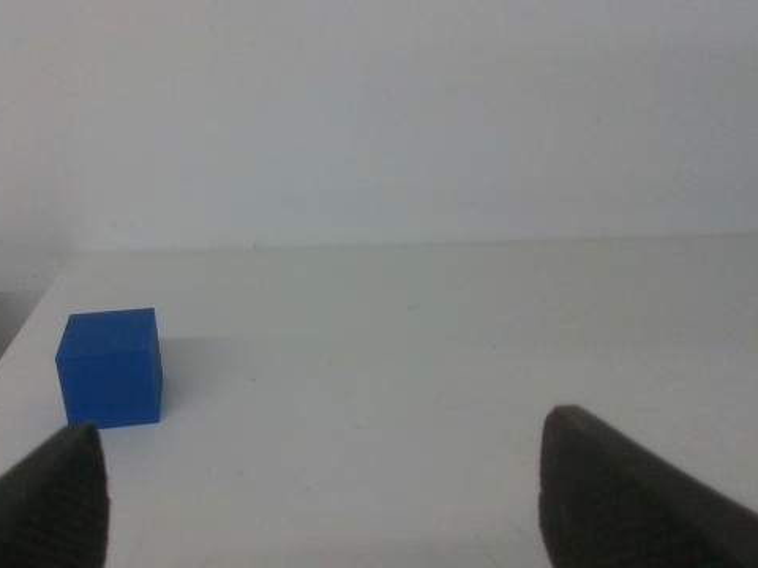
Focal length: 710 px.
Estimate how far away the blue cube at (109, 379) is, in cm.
42.7
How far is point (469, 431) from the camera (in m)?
0.41
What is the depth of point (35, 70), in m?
0.59
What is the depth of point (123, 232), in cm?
65.2
